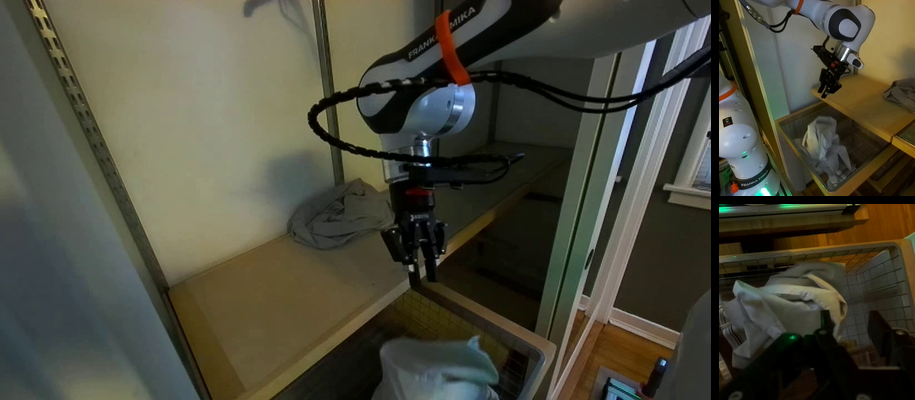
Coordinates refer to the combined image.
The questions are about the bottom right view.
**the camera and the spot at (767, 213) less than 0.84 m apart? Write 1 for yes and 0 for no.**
1

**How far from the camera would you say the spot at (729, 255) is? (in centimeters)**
39.2 cm

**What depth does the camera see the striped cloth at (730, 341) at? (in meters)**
0.498 m

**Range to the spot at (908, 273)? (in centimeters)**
51.2 cm

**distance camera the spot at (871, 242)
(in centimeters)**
48.8 cm

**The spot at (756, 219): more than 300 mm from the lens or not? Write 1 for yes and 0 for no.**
1

